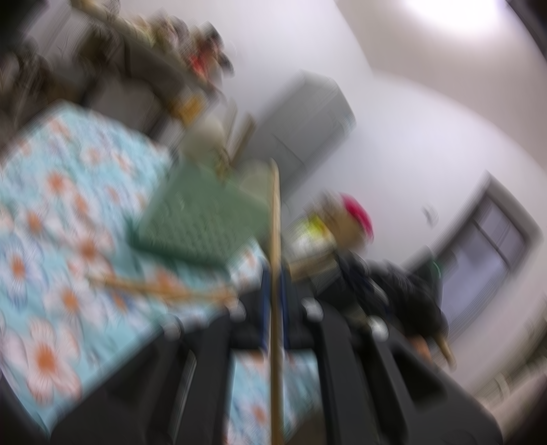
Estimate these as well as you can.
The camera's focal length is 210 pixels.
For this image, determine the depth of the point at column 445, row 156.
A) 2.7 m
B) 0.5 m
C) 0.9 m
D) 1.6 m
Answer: D
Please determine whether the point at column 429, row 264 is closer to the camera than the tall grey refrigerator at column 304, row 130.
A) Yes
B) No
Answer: A
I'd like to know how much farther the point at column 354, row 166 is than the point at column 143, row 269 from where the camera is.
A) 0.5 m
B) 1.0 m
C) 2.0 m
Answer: C
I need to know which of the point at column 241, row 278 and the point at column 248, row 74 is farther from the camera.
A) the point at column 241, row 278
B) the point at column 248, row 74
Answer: B
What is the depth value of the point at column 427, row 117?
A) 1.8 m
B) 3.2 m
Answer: A
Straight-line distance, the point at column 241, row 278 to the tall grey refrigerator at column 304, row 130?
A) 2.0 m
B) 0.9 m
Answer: A
